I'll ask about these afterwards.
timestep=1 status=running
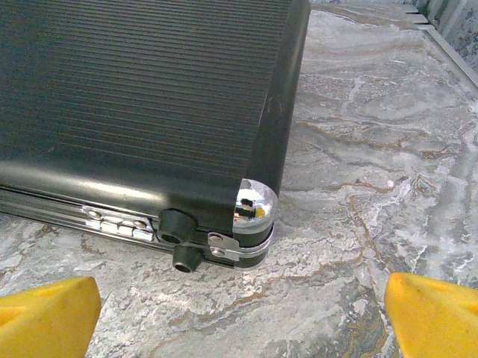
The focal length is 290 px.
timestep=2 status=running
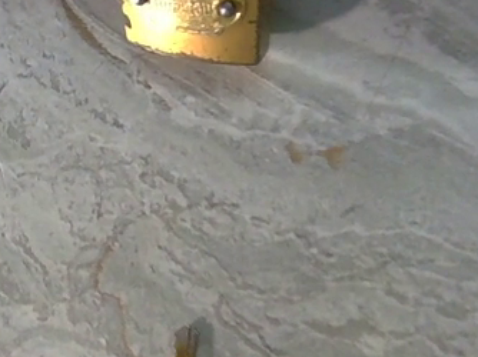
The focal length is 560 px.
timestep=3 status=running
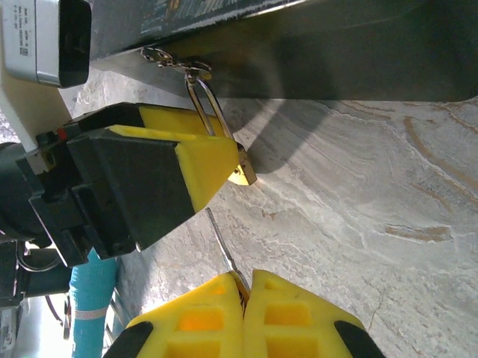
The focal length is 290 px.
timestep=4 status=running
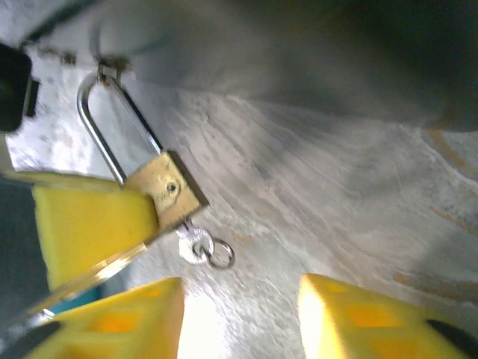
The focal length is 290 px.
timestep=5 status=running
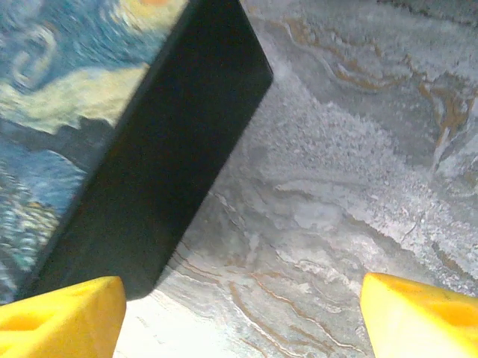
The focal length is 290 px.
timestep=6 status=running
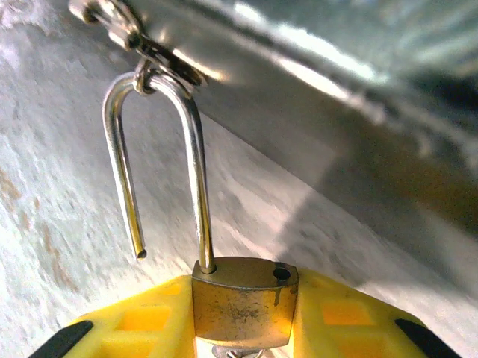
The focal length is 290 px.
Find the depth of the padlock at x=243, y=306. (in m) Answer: The distance from the camera to the padlock at x=243, y=306 comes out to 0.077 m.
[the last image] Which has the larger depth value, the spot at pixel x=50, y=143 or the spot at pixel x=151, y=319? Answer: Between the spot at pixel x=50, y=143 and the spot at pixel x=151, y=319, the greater distance from the camera belongs to the spot at pixel x=50, y=143.
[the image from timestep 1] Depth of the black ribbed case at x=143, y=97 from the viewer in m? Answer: From where the picture was taken, the black ribbed case at x=143, y=97 is about 0.136 m away.
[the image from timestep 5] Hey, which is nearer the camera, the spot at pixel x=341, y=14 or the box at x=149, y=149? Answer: For the spot at pixel x=341, y=14 versus the box at x=149, y=149, closer to the camera is the box at x=149, y=149.
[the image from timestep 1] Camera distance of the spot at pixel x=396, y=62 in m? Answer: The range from the camera to the spot at pixel x=396, y=62 is 0.283 m.
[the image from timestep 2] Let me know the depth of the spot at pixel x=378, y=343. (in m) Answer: The depth at the spot at pixel x=378, y=343 is 0.110 m.
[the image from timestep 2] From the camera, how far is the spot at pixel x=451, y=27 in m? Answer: In camera coordinates, the spot at pixel x=451, y=27 has a depth of 0.114 m.
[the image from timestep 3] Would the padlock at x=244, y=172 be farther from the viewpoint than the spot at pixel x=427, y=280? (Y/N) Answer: Y
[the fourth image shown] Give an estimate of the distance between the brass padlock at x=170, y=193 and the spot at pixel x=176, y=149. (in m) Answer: The estimated distance from the spot at pixel x=176, y=149 to the brass padlock at x=170, y=193 is 0.088 m.
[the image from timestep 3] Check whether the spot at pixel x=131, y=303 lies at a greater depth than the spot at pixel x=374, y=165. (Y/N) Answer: Y
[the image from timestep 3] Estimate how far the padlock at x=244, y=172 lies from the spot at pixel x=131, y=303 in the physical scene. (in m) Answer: The direct distance between the spot at pixel x=131, y=303 and the padlock at x=244, y=172 works out to 0.209 m.
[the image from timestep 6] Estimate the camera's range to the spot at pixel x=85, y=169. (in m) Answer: Seen from the camera, the spot at pixel x=85, y=169 lies at a depth of 0.130 m.
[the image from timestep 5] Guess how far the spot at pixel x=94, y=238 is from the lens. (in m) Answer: The camera sees the spot at pixel x=94, y=238 at a depth of 0.120 m.
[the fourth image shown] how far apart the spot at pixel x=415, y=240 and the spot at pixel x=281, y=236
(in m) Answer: Between the spot at pixel x=415, y=240 and the spot at pixel x=281, y=236, the distance is 0.050 m.
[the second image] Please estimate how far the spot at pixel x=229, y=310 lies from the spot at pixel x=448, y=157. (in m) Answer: A string stretched from the spot at pixel x=229, y=310 to the spot at pixel x=448, y=157 would measure 0.053 m.
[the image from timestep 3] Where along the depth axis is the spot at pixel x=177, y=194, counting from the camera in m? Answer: The camera sees the spot at pixel x=177, y=194 at a depth of 0.134 m.
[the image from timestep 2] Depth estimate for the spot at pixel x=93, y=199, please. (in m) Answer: Relative to the camera, the spot at pixel x=93, y=199 sits at a depth of 0.125 m.
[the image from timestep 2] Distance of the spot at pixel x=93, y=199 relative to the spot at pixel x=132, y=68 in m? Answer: The segment joining the spot at pixel x=132, y=68 and the spot at pixel x=93, y=199 has a length of 0.030 m.
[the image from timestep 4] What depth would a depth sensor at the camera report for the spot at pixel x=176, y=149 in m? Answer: The spot at pixel x=176, y=149 is at a depth of 0.189 m.
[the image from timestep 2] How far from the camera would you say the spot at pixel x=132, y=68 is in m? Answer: Looking through the camera, the spot at pixel x=132, y=68 is about 0.126 m away.
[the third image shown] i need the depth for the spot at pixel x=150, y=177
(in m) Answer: The z-distance from the camera to the spot at pixel x=150, y=177 is 0.130 m.
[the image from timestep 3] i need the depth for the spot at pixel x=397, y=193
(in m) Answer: As far as I can tell, the spot at pixel x=397, y=193 is 0.127 m from the camera.
